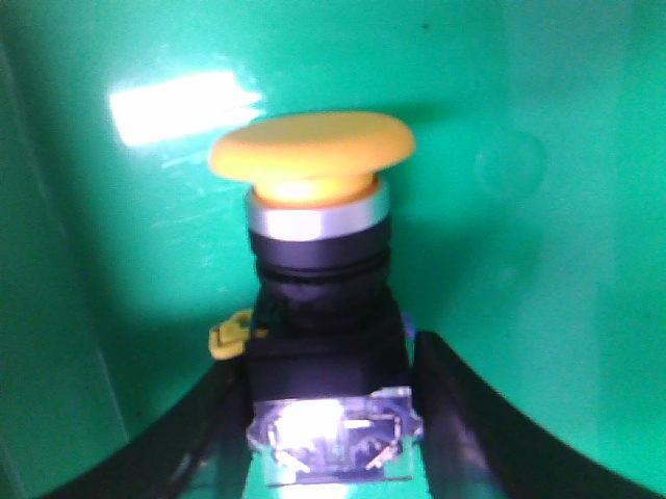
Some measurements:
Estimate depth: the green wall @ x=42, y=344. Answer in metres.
around 0.122 m
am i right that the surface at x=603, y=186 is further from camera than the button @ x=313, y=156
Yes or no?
yes
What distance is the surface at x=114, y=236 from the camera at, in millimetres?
around 129 mm
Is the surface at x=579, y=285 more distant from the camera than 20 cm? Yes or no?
no
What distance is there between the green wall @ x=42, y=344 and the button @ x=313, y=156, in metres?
around 0.083 m
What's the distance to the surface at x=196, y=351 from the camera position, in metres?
around 0.137 m
